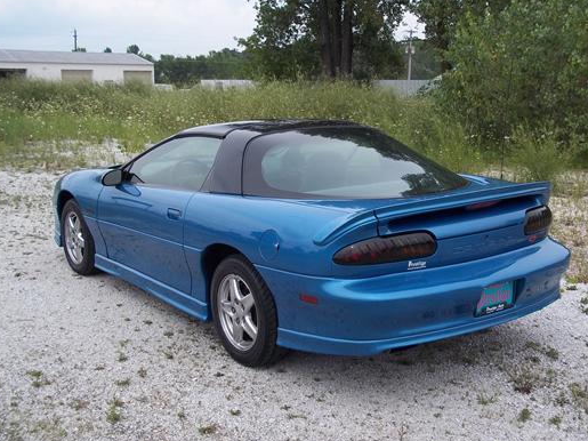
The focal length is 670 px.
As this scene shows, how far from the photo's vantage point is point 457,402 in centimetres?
343

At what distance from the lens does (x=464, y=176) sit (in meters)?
4.56

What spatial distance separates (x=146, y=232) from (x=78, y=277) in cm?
156

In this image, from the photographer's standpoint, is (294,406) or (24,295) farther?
(24,295)

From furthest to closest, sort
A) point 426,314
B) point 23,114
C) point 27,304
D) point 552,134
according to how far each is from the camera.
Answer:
point 23,114, point 552,134, point 27,304, point 426,314

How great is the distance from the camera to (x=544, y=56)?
1157 centimetres

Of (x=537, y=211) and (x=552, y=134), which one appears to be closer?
(x=537, y=211)

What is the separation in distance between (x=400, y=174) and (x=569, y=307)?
1735 mm

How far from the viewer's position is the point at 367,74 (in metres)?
33.7

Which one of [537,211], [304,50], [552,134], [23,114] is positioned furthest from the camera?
[304,50]

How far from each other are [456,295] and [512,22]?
10.3 m

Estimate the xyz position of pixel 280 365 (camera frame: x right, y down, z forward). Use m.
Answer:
(-0.08, 0.84, 3.93)

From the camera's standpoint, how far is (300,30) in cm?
3358

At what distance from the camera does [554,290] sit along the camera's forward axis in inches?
153

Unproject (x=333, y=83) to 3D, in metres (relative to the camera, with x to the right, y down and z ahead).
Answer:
(1.12, -3.83, 18.81)

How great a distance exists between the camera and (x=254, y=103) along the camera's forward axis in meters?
16.0

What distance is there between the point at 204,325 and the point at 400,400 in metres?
1.68

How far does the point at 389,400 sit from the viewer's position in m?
3.49

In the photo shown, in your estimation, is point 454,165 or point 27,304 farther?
point 454,165

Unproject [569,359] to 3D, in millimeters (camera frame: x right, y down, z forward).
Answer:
(1618, 816, 3900)

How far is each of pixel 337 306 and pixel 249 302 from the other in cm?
72

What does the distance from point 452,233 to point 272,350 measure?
3.85 ft

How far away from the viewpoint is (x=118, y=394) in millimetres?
3632
